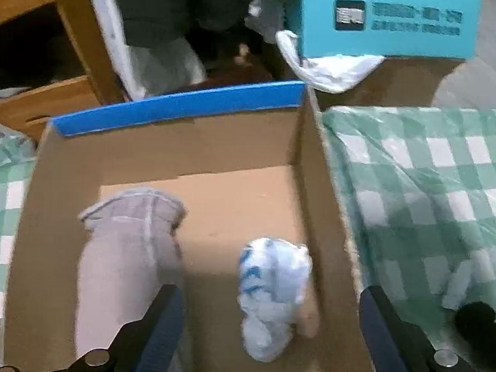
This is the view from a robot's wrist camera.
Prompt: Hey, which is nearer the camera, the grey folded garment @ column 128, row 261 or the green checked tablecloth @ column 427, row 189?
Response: The grey folded garment.

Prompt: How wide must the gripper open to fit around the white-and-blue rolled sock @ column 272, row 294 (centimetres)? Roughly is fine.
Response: About 5 cm.

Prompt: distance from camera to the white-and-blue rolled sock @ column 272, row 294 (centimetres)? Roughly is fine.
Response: About 24 cm.

